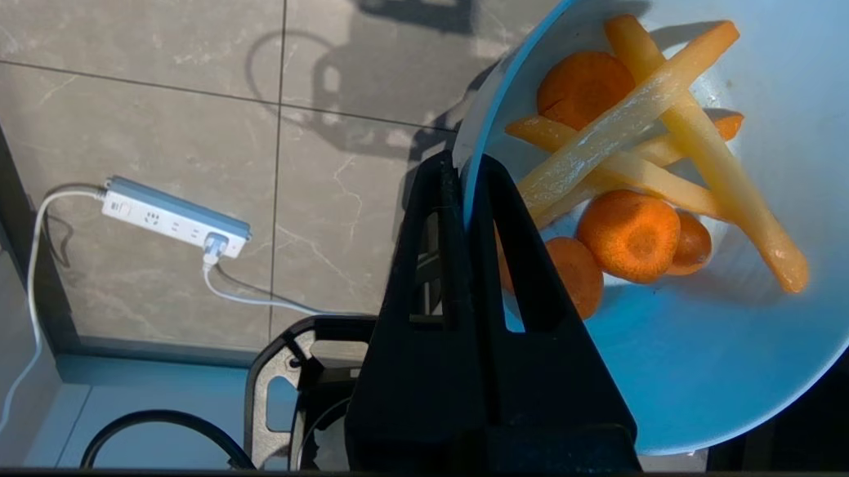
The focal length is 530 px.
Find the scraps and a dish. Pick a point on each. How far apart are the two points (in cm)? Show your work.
Scraps: pixel (631, 234), depth ≈ 15.6 cm
Dish: pixel (815, 42), depth ≈ 13.8 cm
Offset across the image ≈ 6.6 cm
Depth offset = 15.6 - 13.8 = 1.8 cm
Distance = sqrt(offset across the image^2 + depth offset^2) = sqrt(6.6^2 + 1.8^2) = 6.8 cm
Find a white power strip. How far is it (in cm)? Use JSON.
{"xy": [173, 218], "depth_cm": 79.4}
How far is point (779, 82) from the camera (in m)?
0.154
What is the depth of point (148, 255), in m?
0.891
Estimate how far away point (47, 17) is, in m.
0.615
